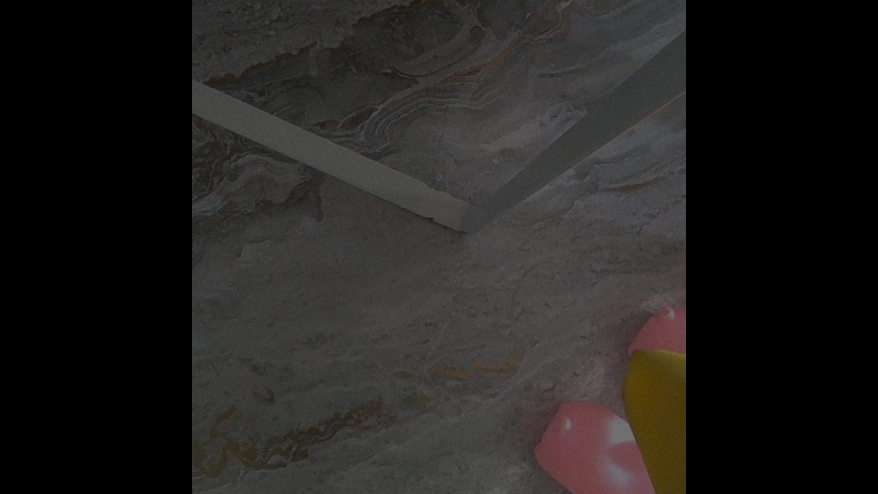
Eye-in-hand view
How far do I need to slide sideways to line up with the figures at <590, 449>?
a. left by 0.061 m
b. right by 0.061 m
b. right by 0.061 m
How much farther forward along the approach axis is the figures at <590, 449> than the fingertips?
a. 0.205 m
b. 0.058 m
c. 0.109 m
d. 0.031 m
d. 0.031 m
